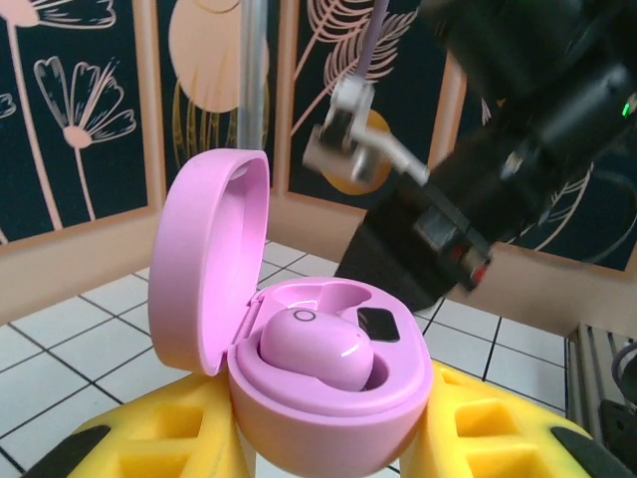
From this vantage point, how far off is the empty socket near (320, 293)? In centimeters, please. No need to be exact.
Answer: About 11 centimeters from the camera.
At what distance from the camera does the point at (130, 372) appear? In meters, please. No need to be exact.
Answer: Roughly 0.49 meters.
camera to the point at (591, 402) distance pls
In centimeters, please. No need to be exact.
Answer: The camera is 51 centimeters from the point at (591, 402).
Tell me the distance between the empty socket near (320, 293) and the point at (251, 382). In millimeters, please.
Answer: About 43 millimeters apart.
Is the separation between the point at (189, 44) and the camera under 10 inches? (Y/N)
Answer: N
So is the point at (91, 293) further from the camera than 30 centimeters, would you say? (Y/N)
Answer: Y
